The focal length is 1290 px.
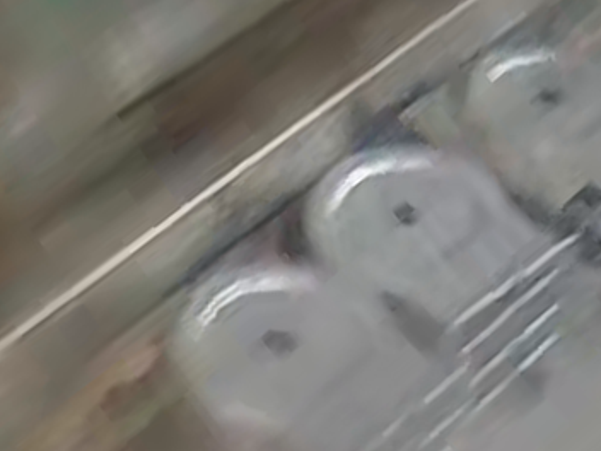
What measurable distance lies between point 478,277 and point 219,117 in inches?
5.61

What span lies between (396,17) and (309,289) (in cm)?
29.5

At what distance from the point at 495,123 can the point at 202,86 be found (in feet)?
0.61

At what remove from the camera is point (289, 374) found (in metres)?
0.57

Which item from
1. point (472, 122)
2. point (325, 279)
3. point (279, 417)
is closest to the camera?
point (279, 417)

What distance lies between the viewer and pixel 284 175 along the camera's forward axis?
25.39 inches

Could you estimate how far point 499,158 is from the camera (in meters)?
0.69

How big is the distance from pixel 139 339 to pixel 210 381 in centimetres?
8.1

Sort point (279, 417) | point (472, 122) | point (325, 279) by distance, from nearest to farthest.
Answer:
point (279, 417) → point (325, 279) → point (472, 122)

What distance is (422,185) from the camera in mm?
652

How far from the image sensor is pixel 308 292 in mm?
607

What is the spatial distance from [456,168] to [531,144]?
0.06 meters

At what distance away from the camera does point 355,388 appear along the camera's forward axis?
0.57 meters

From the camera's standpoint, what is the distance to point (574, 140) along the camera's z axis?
0.71m

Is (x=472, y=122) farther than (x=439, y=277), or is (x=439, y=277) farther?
(x=472, y=122)

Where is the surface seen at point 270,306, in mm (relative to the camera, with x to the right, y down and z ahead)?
(-14, 38, 606)

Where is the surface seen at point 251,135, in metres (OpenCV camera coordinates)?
(-0.023, -0.043, 0.622)

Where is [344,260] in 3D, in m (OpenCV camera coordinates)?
(0.021, 0.017, 0.621)

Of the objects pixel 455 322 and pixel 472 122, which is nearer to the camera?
pixel 455 322

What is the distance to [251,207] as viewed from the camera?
2.072ft

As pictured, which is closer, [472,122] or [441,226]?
[441,226]

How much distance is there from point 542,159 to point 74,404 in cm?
27.7

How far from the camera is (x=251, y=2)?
1.972 feet
